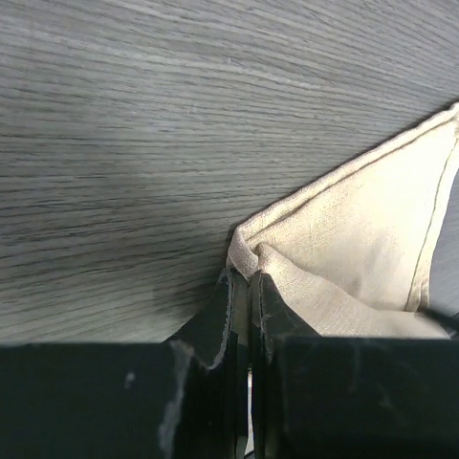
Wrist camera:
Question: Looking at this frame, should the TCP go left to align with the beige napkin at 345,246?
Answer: No.

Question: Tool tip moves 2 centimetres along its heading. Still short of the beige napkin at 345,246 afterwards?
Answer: Yes.

